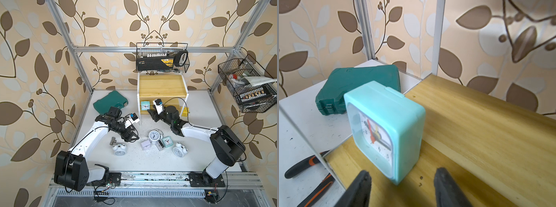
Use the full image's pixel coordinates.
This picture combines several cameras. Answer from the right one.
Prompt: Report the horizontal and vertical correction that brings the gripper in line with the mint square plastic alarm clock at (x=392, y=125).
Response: The lateral and vertical move bringing the gripper in line with the mint square plastic alarm clock at (x=392, y=125) is 0.6 cm to the left and 3.7 cm up.

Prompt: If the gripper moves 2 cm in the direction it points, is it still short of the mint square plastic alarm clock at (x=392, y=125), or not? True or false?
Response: false

